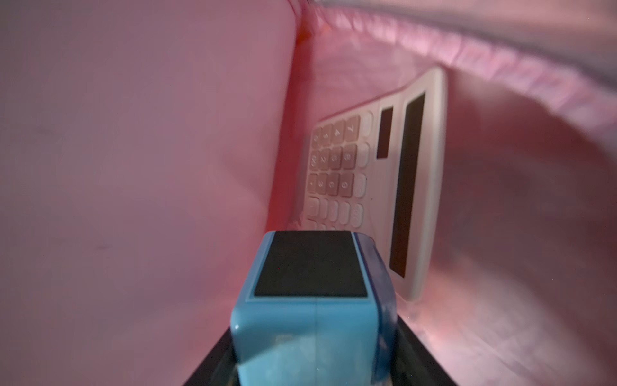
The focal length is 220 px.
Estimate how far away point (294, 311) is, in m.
0.064
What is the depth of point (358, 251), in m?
0.088
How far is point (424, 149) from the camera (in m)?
0.110
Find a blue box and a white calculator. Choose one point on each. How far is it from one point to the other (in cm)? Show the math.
Blue box: pixel (310, 310), depth ≈ 6.4 cm
White calculator: pixel (377, 174), depth ≈ 14.4 cm
Difference across the image ≈ 6.4 cm
Depth difference = 14.4 - 6.4 = 8.0 cm
Total distance = √(difference across the image² + depth difference²) = √(6.4² + 8.0²) = 10.2 cm
